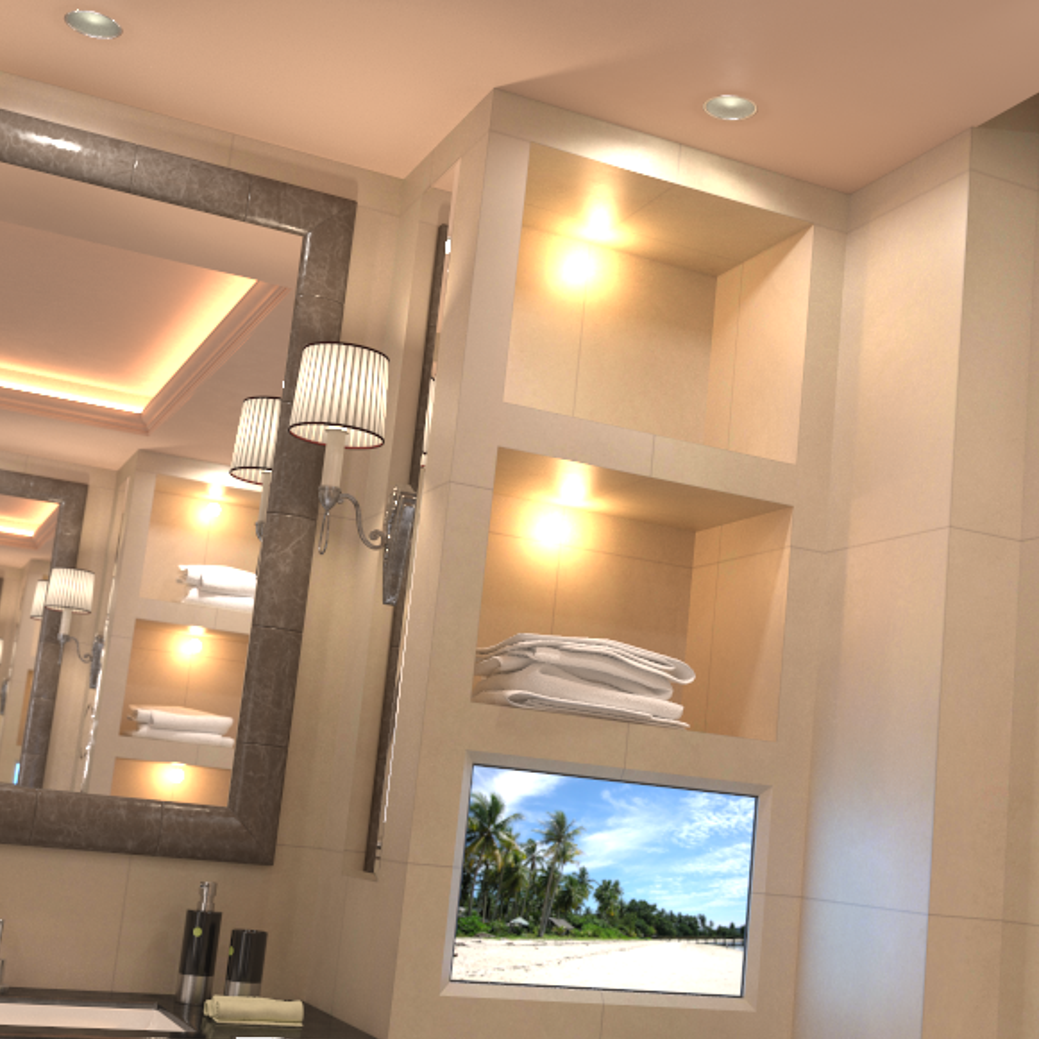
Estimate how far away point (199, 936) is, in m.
2.771
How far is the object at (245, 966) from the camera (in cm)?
276.2
